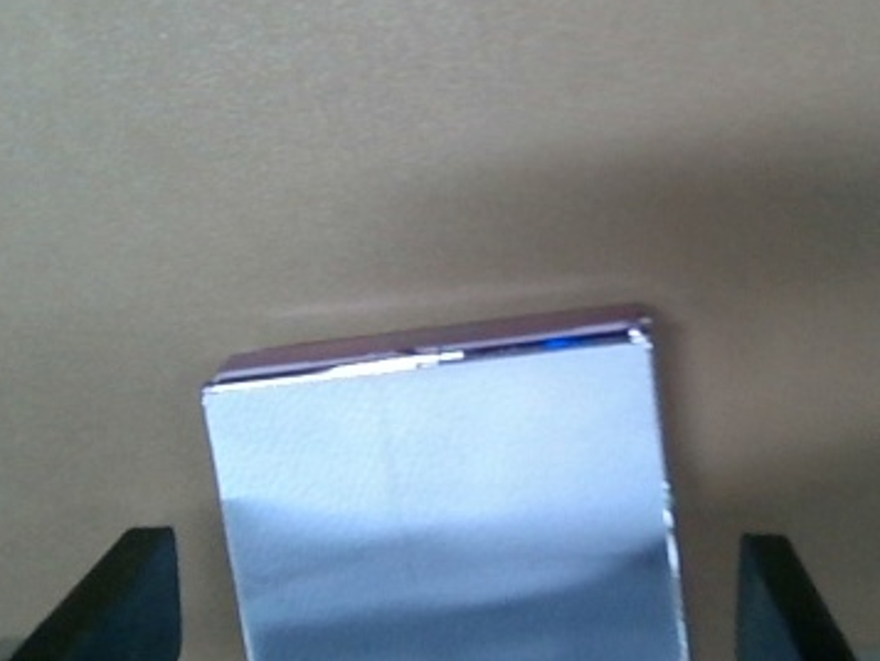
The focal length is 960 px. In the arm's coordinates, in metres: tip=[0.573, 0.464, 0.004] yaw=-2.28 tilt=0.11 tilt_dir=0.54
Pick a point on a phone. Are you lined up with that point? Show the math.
Phone: at (447, 578)
Going straight down, the gripper lands at: (468, 558)
Error right in the picture ~ -0.002 m
Error up in the picture ~ 0.001 m
Picture right, in the arm's axes = (cos(yaw), sin(yaw)) = (cos(-2.28), sin(-2.28)) = (-0.651, -0.759)
Picture up, in the arm's axes = (-sin(yaw), cos(yaw)) = (0.759, -0.651)
Move = error right * picture right + error up * picture up = -0.002 * (-0.651, -0.759) + 0.001 * (0.759, -0.651) = (0.002, 0.001) m
Goal = tip + move = (0.573, 0.464) + (0.002, 0.001) = (0.575, 0.465) m
Distance to move = sqrt(0.002**2 + 0.001**2) = 0.002 m
Lined up (within 0.02 m)? 0.002 < 0.02, so yes
